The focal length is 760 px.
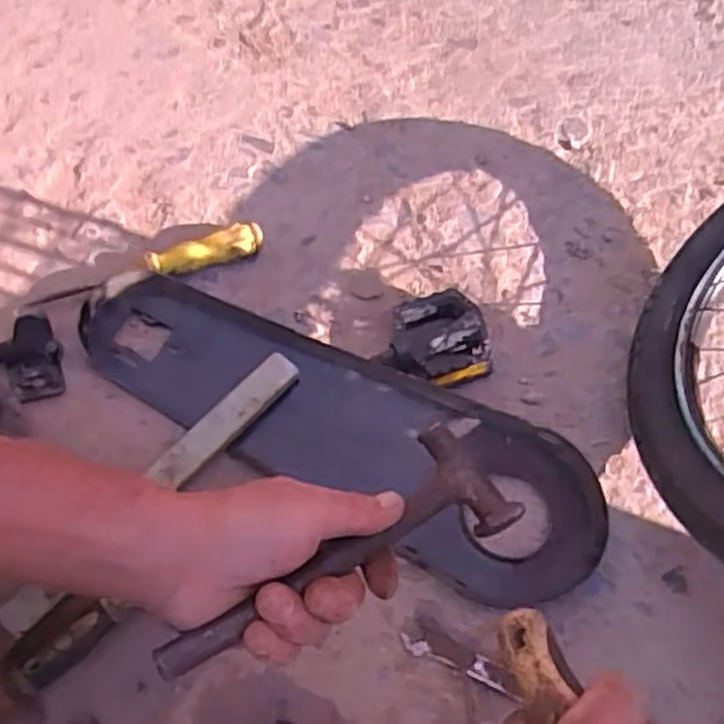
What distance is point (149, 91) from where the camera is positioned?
30.22 inches

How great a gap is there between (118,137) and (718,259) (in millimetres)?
553

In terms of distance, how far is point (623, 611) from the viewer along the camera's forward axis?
0.57 metres

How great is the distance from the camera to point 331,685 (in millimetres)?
535

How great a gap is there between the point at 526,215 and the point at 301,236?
0.22 m

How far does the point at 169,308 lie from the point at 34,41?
344 millimetres

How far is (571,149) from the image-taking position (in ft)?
2.56

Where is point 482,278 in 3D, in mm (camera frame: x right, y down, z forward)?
(110, -76, 706)

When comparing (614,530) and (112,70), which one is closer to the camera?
(614,530)

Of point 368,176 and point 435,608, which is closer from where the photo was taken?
point 435,608

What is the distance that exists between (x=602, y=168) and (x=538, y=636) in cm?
53.5

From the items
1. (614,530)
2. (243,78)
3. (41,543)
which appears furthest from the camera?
(243,78)

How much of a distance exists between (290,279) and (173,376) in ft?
0.46

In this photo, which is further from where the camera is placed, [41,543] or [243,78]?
[243,78]

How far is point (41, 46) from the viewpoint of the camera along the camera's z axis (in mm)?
769

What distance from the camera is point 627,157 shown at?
30.81 inches

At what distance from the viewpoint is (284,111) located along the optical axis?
77.5 centimetres

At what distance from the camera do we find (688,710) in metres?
0.55

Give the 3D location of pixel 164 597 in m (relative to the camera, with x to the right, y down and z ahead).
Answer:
(-0.096, 0.114, 0.366)

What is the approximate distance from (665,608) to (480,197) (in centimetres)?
40.2

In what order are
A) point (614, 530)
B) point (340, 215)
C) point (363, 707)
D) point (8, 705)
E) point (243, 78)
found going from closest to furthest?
point (8, 705)
point (363, 707)
point (614, 530)
point (340, 215)
point (243, 78)

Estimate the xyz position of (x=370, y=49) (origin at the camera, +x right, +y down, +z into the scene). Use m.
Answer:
(0.008, -0.331, 0.819)

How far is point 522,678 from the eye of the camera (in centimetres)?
37.2
